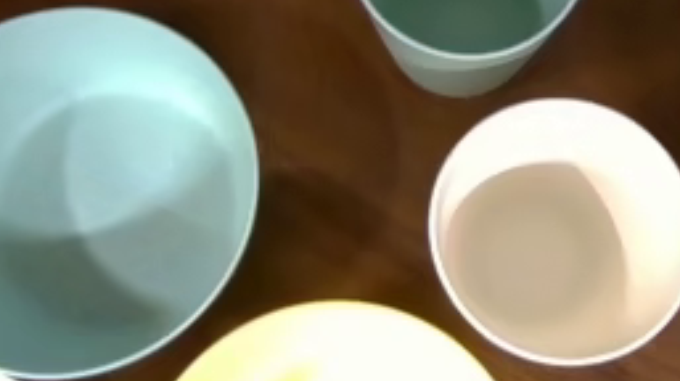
> What's the range from the camera to the spot at pixel (14, 369), in centimeters? A rough figure will do.
approx. 29 cm
> Say the depth of the spot at pixel (297, 117). Give it in centimeters. A rough figure will do.
approx. 34 cm
> Let me check the distance from the spot at pixel (459, 170) to the spot at pixel (14, 369). Give it in centimeters. A rough figure will do.
approx. 15 cm
> Is the spot at pixel (638, 220) nearer than 60 cm to the camera or not?
yes
> Determine whether the spot at pixel (459, 170) is positioned at a distance of less than 13 cm from the camera.
no
> From the camera, how far is the spot at pixel (14, 191), in centimeters? A rough figure will do.
approx. 34 cm
> Is the spot at pixel (583, 133) less than 14 cm out from the lens?
no
> How far into the scene is the spot at pixel (482, 276), counting from the camera, in centimeters? A rough figure will do.
approx. 32 cm
